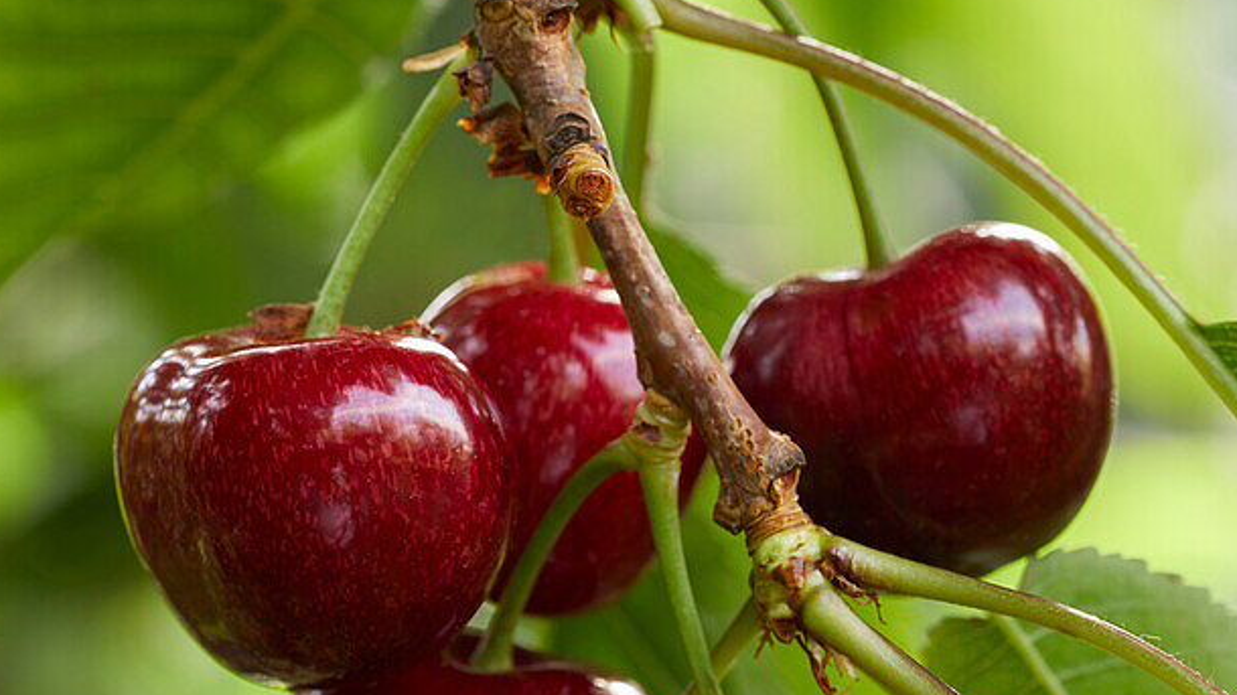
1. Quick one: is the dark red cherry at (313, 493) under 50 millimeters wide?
Yep.
